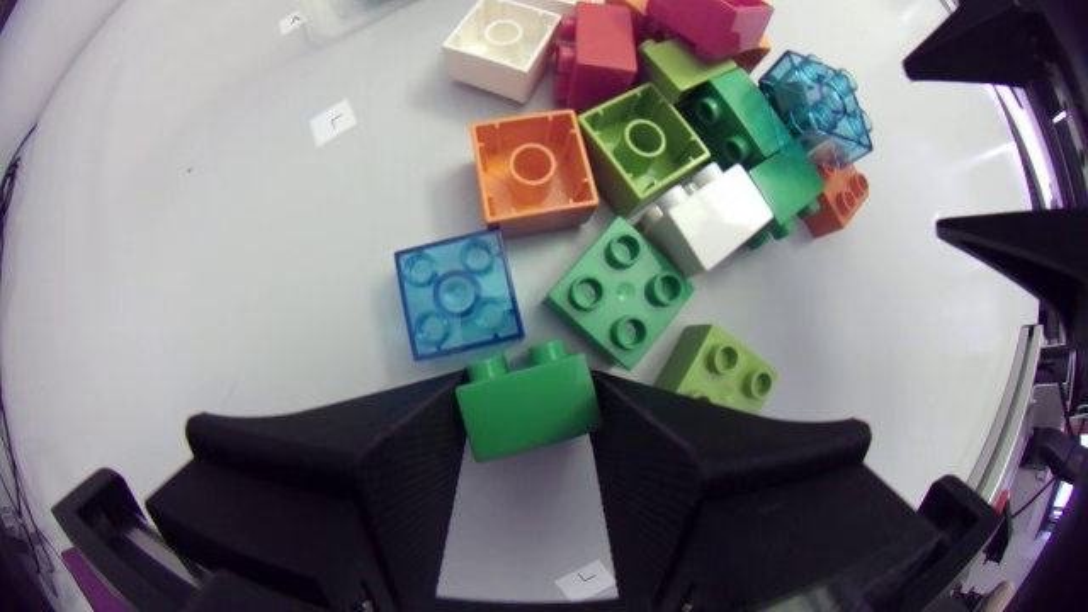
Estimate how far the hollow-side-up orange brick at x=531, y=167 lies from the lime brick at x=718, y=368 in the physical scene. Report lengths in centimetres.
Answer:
8.0 centimetres
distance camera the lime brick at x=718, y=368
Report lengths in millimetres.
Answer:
99 millimetres
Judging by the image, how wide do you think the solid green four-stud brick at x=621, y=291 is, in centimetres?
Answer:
3.1 centimetres
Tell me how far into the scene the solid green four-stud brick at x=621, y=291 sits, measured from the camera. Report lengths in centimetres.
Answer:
10.4 centimetres
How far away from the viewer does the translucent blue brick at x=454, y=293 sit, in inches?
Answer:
4.1 inches
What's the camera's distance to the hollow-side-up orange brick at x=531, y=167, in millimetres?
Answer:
112 millimetres
